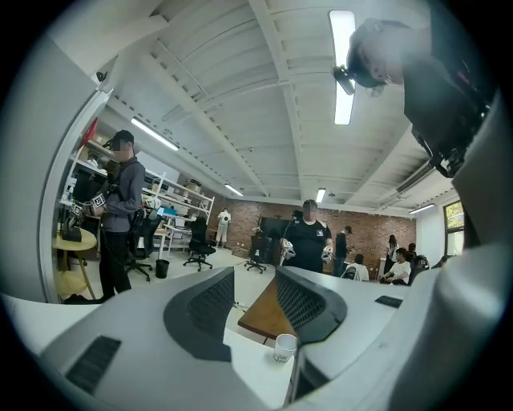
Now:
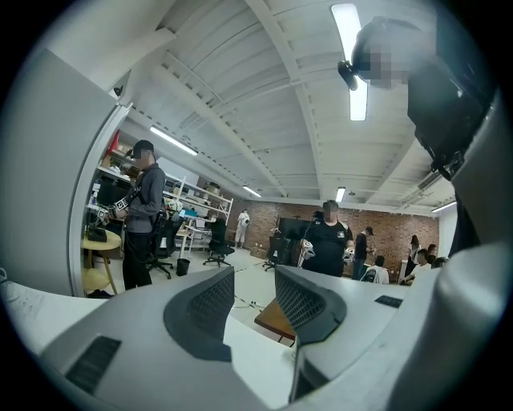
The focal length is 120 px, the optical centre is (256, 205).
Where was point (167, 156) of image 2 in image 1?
[146, 151]
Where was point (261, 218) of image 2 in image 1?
[243, 217]
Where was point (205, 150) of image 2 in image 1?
[187, 146]
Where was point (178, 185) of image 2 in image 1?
[157, 182]
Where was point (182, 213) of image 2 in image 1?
[160, 212]
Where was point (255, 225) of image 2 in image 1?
[236, 224]
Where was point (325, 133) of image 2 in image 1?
[309, 135]
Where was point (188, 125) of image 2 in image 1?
[171, 119]
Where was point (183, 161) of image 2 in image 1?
[164, 156]
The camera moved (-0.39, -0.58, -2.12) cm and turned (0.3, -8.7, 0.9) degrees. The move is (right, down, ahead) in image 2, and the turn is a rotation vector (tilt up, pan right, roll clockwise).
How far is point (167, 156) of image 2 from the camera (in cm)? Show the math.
Same point in image 1: (146, 151)
Lens distortion: too large to triangulate
Estimated depth ≈ 298.1 cm
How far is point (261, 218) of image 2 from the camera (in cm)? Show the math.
Same point in image 1: (243, 217)
Lens distortion: small
With the camera's turn undone = (243, 217) rotated by (-0.3, 8.7, -0.9) degrees = (261, 218)
Parallax in x = 261 − 261 = 0 px, too small to triangulate
Estimated depth ≈ 555.3 cm
